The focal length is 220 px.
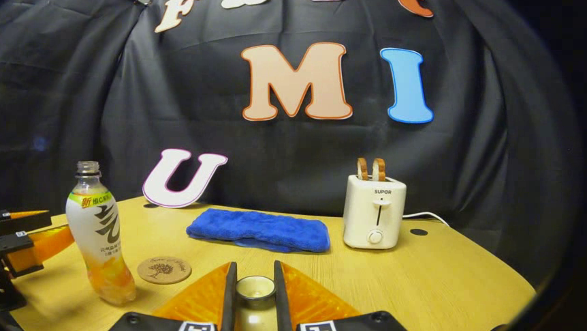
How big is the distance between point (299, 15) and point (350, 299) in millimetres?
1042

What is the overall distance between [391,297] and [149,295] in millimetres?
359

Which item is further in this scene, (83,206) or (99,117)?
(99,117)

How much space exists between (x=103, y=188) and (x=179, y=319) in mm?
190

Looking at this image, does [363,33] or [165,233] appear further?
[363,33]

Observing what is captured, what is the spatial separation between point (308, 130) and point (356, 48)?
40.5 centimetres

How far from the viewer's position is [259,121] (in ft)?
2.475

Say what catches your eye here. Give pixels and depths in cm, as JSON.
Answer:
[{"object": "teacup", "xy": [255, 314], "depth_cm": 9.7}]

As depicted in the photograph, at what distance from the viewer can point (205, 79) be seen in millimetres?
775

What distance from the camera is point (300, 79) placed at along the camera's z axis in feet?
2.341

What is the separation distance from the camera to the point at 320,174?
2.433 feet

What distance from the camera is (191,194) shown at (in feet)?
2.411

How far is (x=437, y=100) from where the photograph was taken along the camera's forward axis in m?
0.603

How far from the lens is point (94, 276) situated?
0.134m

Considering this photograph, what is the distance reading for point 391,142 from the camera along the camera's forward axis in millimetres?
669

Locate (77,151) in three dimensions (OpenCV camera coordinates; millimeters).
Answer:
(-963, -85, 614)

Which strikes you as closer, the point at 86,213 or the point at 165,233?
the point at 86,213

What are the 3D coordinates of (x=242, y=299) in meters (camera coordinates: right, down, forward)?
(-0.028, 0.095, 0.109)
